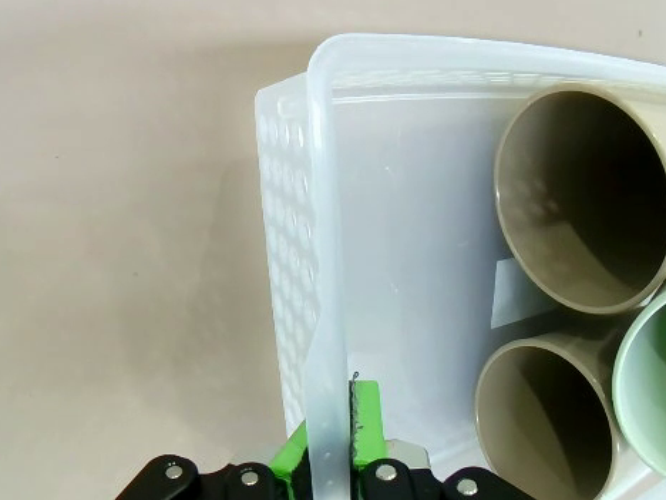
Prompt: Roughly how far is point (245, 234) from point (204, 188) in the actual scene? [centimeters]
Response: approx. 2.4 cm

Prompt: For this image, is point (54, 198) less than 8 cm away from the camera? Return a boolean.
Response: false

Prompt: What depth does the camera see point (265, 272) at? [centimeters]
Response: approx. 20.6 cm

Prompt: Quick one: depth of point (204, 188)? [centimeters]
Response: approx. 18.8 cm

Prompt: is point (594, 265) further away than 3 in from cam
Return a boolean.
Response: true

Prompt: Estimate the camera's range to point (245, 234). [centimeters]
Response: approx. 19.8 cm

